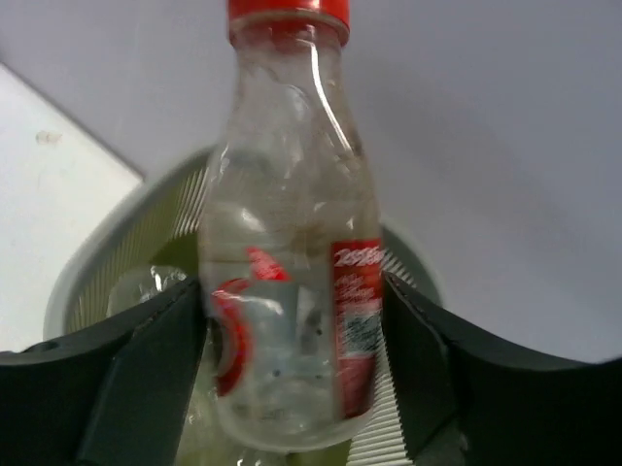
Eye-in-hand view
(1) Give me the range from the camera to the point at [593, 150].
Solution: Approximately 0.347m.
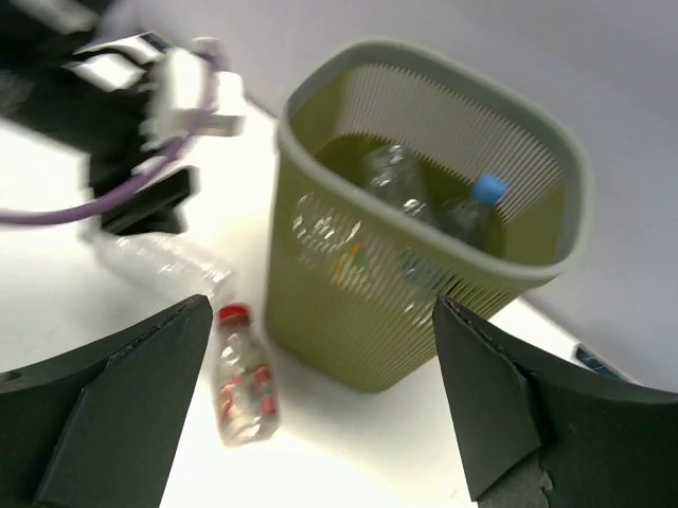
(2) Give me the range from the camera to the point at [131, 195].
Solution: Approximately 0.316m.
